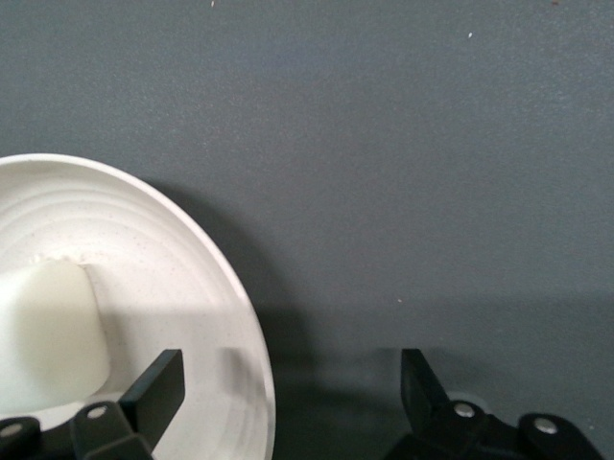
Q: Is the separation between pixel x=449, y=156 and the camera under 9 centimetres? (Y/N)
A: N
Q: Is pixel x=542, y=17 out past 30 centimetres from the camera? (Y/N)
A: N
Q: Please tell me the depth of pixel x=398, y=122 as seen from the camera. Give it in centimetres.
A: 15.3 centimetres
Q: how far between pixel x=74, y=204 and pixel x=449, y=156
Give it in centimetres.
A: 16.5 centimetres
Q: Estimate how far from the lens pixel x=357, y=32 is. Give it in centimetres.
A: 15.4 centimetres
